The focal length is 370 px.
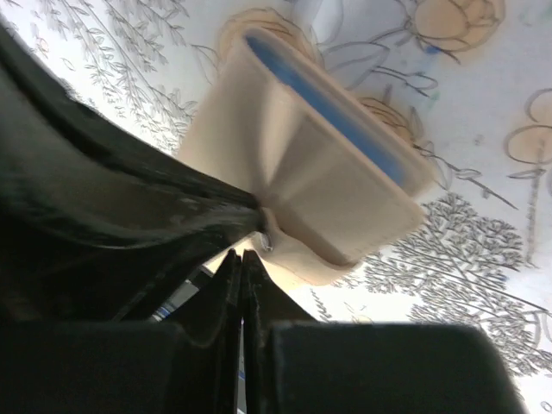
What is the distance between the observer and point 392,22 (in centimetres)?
10.0

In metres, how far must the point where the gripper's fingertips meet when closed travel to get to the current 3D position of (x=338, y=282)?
0.05

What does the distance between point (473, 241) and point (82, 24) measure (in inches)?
6.78

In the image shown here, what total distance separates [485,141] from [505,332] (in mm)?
75

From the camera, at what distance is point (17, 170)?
0.03 m

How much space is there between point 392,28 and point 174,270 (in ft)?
0.29

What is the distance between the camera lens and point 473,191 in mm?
116

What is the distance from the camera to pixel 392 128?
116 millimetres

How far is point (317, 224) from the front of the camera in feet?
0.42

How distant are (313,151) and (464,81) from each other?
0.04 meters

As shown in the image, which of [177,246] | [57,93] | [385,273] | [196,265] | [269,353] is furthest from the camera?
[385,273]

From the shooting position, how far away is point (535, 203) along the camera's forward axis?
11.0cm

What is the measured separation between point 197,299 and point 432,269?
8.9 cm

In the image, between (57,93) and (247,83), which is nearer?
(57,93)

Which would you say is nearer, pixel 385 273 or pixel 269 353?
pixel 269 353

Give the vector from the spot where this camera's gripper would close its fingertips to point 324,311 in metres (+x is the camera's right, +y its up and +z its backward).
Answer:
(0.037, -0.031, -0.035)

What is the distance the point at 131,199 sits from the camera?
2.87 inches

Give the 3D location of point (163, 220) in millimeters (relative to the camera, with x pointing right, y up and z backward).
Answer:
(-25, -3, -82)

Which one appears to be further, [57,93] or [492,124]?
[492,124]

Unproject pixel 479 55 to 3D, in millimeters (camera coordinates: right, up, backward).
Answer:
(50, 37, -96)

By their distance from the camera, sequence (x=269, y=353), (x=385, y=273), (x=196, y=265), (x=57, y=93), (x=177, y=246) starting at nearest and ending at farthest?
(x=269, y=353) < (x=57, y=93) < (x=177, y=246) < (x=196, y=265) < (x=385, y=273)

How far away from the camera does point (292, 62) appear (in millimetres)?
112

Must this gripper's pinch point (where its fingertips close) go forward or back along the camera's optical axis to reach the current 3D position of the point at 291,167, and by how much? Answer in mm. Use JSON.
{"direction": "back", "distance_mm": 27}

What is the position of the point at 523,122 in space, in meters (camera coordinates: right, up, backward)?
(0.063, 0.021, -0.100)

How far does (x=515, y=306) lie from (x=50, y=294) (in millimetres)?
140

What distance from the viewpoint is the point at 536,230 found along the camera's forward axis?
0.11 metres

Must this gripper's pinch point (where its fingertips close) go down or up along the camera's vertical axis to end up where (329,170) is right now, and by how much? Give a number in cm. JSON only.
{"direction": "up", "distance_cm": 3.1}
